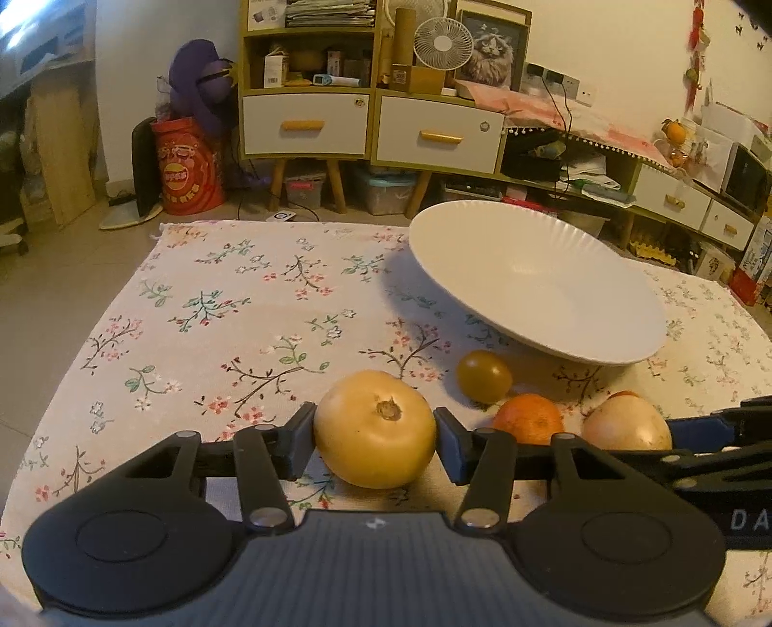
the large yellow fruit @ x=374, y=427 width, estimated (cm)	4.7
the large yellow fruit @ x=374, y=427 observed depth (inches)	4.9
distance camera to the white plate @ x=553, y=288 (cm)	27.9
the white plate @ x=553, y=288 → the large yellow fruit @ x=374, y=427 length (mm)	227
